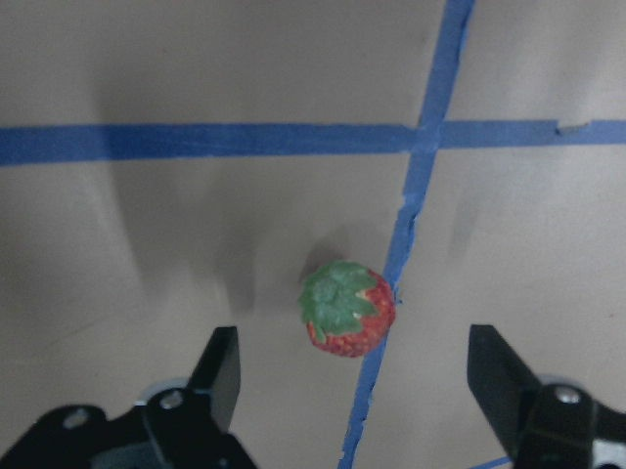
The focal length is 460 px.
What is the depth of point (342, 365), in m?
0.194
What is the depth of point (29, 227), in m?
0.123
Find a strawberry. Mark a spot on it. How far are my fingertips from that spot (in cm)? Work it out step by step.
Where the fingertips would meet: at (353, 344), depth ≈ 15.9 cm
Strawberry: at (346, 300), depth ≈ 14.1 cm
Ahead = object depth - fingertip depth = 14.1 - 15.9 = -1.8 cm
Right of the fingertips ≈ -0.3 cm
Down from the fingertips ≈ -1.8 cm
Total distance = √(ahead² + right² + down²) = √((-1.8)² + (-0.3)² + (-1.8)²) = 2.6 cm
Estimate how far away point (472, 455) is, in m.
0.280
